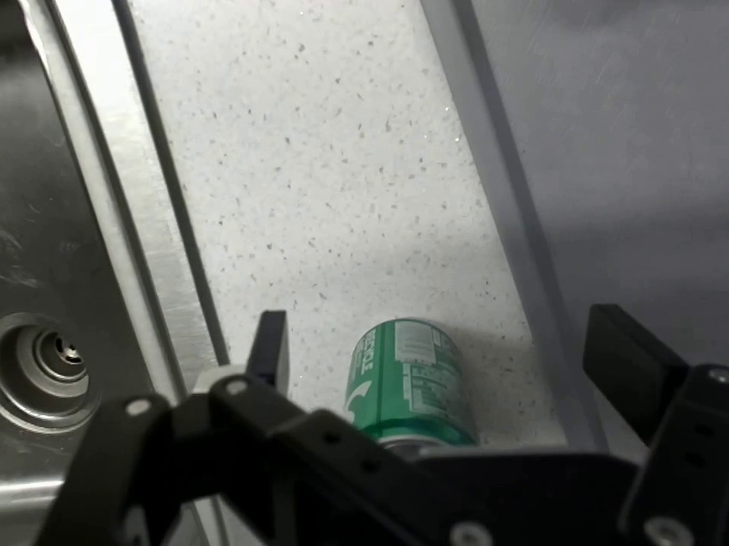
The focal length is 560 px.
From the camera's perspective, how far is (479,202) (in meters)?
0.272

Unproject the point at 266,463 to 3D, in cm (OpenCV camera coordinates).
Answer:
(-1.7, 3.3, 9.5)

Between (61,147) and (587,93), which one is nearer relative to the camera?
(587,93)

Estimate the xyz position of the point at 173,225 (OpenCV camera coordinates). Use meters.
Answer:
(-0.099, -0.025, 0.282)

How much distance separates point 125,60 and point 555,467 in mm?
253

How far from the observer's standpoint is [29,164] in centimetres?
38.5

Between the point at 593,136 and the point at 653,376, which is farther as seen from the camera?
the point at 593,136

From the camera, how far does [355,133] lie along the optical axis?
0.264 meters

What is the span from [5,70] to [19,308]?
0.589 feet

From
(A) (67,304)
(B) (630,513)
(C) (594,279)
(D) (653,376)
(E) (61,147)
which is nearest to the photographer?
(B) (630,513)

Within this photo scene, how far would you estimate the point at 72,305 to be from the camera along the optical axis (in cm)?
42.2

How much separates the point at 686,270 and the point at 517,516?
235 millimetres

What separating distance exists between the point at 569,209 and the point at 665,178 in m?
0.043

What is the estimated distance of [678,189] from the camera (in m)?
0.265

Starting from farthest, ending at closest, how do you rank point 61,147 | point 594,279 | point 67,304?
point 67,304 → point 61,147 → point 594,279

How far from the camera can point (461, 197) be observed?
271 mm

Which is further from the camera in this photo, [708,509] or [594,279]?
[594,279]

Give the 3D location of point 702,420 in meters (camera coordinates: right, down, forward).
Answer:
(0.056, 0.025, 0.097)

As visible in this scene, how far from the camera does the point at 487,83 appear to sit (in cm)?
25.3

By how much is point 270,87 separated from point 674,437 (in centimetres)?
22.2

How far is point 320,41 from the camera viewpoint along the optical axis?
251 millimetres

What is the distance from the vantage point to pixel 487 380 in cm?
30.2

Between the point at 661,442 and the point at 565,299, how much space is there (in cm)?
20.1
